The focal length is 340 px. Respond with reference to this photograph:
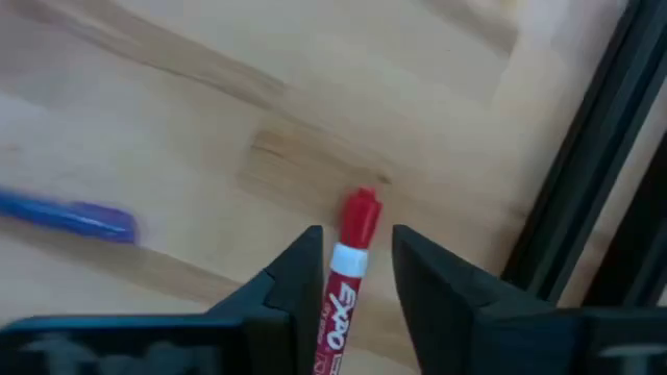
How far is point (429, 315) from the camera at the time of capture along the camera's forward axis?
7.8cm

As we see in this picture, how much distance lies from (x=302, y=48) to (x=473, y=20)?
0.09 metres

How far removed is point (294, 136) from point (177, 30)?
0.244 feet

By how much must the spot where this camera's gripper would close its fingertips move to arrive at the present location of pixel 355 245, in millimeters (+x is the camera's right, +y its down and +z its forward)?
(2, 12, 63)

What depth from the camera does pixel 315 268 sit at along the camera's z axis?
3.06 inches

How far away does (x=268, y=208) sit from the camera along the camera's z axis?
6.83 inches

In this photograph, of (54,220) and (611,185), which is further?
(611,185)

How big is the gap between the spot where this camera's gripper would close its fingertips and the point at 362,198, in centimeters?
6.5

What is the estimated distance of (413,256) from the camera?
0.285ft

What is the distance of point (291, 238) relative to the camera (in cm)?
17.6

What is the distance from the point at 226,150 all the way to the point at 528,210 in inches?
6.57

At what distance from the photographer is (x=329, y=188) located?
0.577 feet

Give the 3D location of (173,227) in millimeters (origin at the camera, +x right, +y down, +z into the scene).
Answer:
(-79, 22, 169)

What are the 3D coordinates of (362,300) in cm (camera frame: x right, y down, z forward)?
(1.7, 6.3, 18.4)

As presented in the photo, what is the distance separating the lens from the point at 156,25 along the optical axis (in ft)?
0.52

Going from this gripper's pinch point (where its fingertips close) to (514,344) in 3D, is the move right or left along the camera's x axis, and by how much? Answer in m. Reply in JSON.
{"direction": "right", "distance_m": 0.017}

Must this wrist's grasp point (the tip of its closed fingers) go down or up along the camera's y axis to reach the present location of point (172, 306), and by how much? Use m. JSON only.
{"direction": "down", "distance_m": 0.044}

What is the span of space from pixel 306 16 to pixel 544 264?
176 mm

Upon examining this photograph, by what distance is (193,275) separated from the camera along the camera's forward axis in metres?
0.17

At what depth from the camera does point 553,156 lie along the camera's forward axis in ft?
0.61

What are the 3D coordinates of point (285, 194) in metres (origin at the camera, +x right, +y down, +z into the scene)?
(-0.024, 0.005, 0.174)

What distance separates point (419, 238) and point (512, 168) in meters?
0.12

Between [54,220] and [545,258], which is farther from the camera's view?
[545,258]
